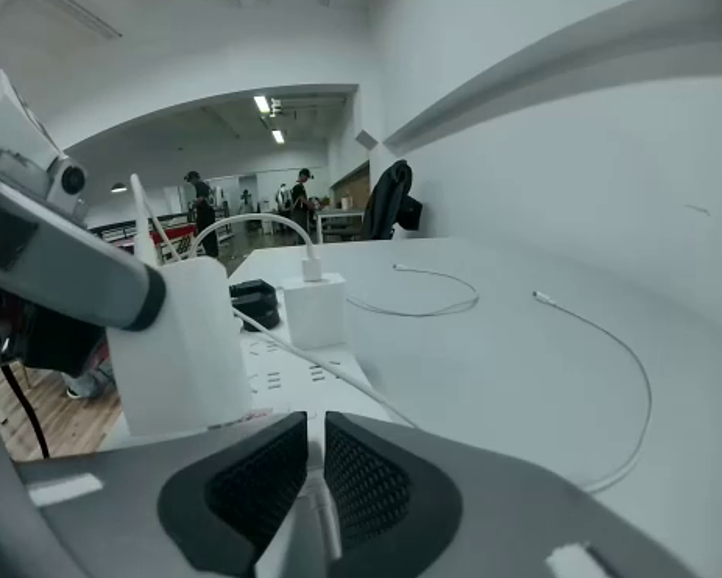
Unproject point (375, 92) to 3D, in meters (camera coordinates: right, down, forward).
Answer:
(0.210, -2.022, 2.046)

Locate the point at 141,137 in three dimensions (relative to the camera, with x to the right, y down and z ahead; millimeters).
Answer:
(-4139, -3088, 2912)

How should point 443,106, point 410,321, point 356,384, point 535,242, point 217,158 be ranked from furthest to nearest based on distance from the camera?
point 217,158 → point 443,106 → point 535,242 → point 410,321 → point 356,384

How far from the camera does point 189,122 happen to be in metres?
3.34

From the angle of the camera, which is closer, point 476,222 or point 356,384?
point 356,384

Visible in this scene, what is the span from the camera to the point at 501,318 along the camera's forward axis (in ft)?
0.95

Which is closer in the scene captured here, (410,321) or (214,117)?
(410,321)

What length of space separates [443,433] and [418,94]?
1.92 metres

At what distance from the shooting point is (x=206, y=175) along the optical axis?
4.05 metres

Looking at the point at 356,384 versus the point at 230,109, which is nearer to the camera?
the point at 356,384

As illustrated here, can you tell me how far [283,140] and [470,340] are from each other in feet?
18.05

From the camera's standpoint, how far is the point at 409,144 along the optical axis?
196.8cm

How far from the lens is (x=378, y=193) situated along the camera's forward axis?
171.2cm

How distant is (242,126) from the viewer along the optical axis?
13.163 feet

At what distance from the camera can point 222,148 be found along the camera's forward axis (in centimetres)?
403.1

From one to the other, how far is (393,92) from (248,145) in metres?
3.87

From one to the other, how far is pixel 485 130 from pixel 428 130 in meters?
0.68

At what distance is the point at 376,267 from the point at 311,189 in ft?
16.10

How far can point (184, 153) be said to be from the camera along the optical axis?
3696mm

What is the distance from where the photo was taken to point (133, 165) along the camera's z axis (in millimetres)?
2986

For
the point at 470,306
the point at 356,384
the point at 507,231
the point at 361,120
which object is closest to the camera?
the point at 356,384

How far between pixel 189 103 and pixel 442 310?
9.887 feet

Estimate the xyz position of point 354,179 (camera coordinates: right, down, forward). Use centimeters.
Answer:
(-8.0, -209.7, 429.7)
